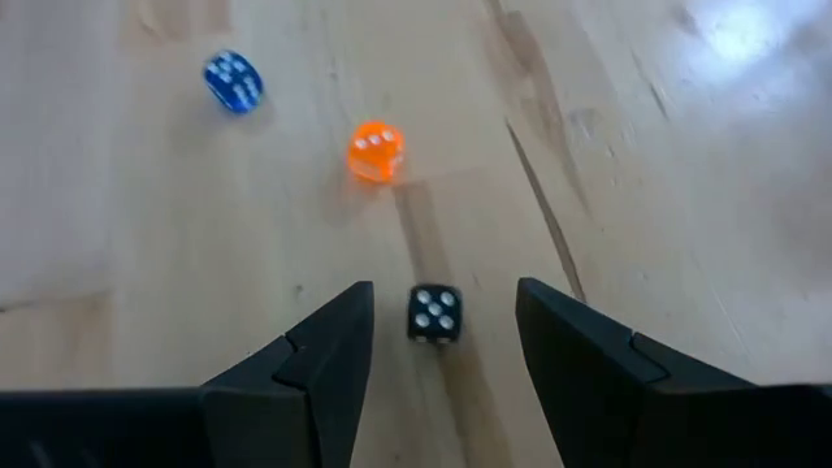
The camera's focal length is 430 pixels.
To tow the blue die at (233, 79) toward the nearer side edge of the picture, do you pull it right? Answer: No.
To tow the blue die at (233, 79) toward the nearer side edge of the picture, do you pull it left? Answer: Yes.
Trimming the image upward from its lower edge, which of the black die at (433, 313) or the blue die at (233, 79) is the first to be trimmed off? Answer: The black die.
